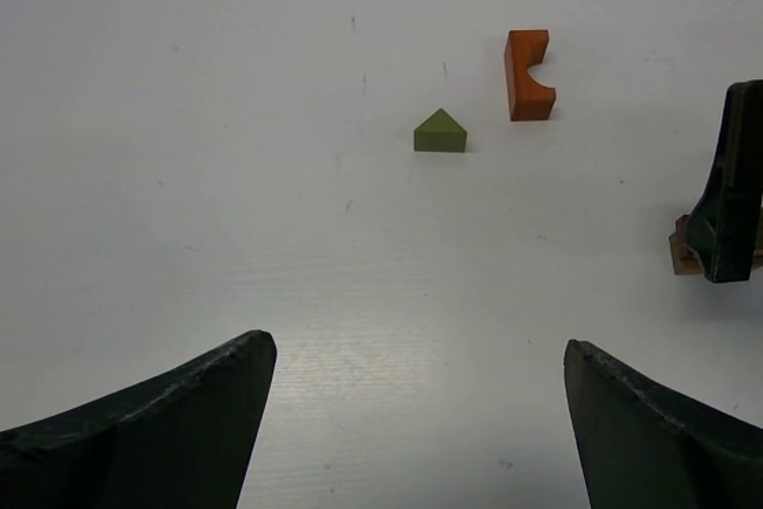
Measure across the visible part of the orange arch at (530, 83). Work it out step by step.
Actual size ≈ 6.4 cm
Endpoints: (525, 30), (534, 119)
Apparent size = √((534 - 525)² + (119 - 30)²) = 89 px
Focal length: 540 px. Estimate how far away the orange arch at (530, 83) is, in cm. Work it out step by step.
Distance from the camera = focal length · actual size / apparent size = 540 · 6.4 / 89 = 38.8 cm
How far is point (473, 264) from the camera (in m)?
0.387
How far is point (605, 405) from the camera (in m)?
0.113
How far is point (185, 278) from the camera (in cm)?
38.1
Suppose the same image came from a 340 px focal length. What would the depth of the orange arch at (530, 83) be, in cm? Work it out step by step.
Distance from the camera = focal length · actual size / apparent size = 340 · 6.4 / 89 = 24.4 cm
